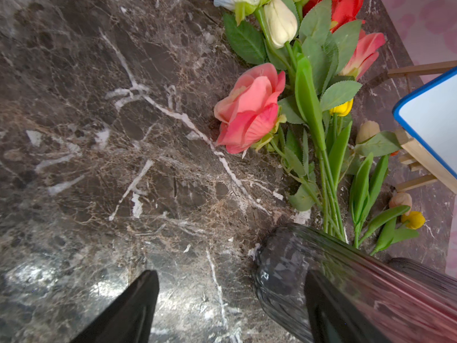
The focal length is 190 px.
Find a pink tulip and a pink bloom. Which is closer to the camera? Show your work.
Pink tulip: at (246, 111), depth ≈ 16.6 cm
Pink bloom: at (366, 54), depth ≈ 25.3 cm
Depths: 16.6 < 25.3
Closer: pink tulip
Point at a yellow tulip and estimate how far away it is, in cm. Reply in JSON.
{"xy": [413, 220], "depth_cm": 39.8}
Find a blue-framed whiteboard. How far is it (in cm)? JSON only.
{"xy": [455, 113], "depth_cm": 21.6}
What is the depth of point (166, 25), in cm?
17.6
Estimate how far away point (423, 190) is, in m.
0.482
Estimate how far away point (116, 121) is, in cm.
15.7
